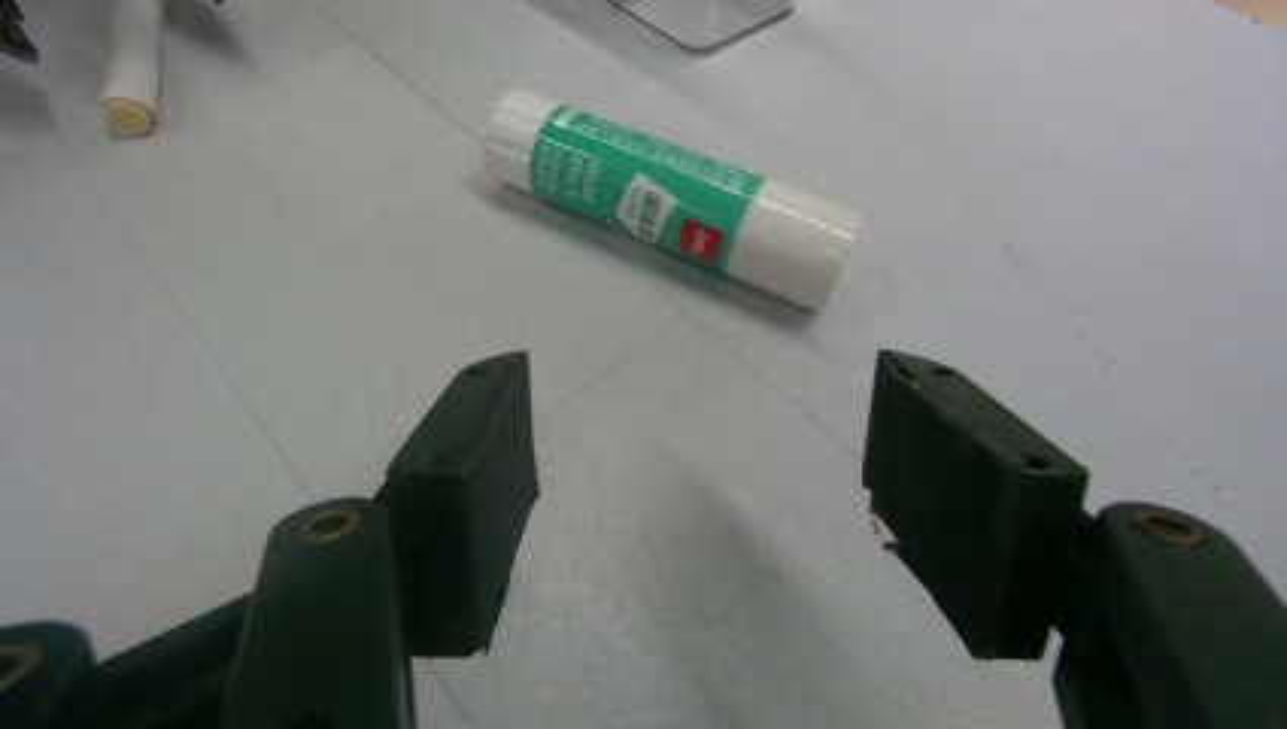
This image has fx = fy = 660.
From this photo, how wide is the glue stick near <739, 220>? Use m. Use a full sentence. The real width of the glue stick near <739, 220> is roughly 0.024 m.
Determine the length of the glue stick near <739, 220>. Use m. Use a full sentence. Based on the photo, the length of the glue stick near <739, 220> is estimated at 0.094 m.
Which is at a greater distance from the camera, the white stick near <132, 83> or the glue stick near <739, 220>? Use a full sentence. Of the white stick near <132, 83> and the glue stick near <739, 220>, the more distant from the viewpoint is the white stick.
